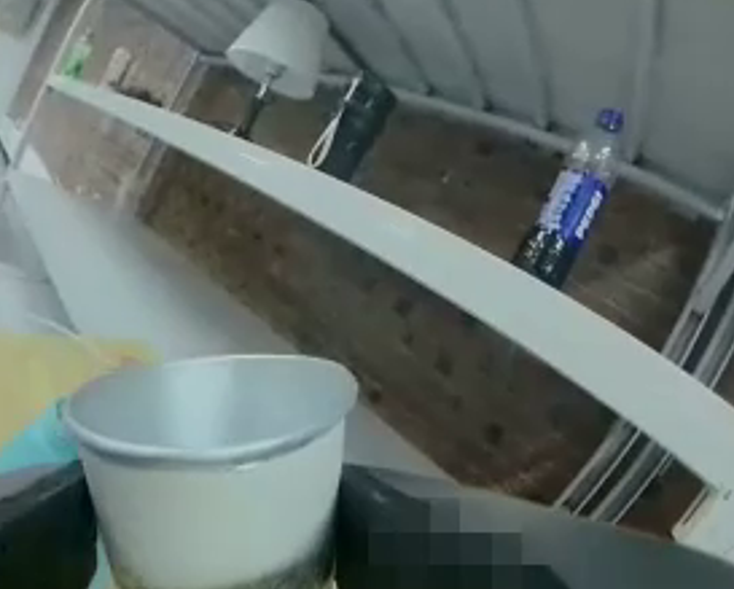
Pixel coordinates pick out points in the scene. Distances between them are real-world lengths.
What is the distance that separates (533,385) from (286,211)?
870 millimetres

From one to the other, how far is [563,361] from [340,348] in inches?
33.88

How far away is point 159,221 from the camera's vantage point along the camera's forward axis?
63.24 inches

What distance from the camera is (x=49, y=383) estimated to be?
289 millimetres

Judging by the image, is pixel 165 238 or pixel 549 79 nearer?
pixel 549 79

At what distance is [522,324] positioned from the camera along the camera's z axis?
1.122 ft

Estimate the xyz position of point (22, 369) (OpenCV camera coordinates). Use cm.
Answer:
(-30.1, 7.6, 27.7)

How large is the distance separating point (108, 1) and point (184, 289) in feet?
10.482

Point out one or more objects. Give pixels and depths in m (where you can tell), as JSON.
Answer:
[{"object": "cup", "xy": [213, 541]}, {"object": "container", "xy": [33, 445], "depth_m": 0.109}]

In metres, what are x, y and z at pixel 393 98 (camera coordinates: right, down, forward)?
(0.055, -0.300, 0.613)

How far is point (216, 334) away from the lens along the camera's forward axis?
0.924 m

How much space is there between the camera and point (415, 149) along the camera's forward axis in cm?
116.1

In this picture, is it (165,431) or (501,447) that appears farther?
(501,447)

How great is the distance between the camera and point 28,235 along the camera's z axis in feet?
6.417

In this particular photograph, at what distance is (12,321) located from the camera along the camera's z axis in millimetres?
979

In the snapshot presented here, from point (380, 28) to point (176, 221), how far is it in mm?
1149

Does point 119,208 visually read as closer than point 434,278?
No

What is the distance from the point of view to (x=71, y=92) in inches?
35.54
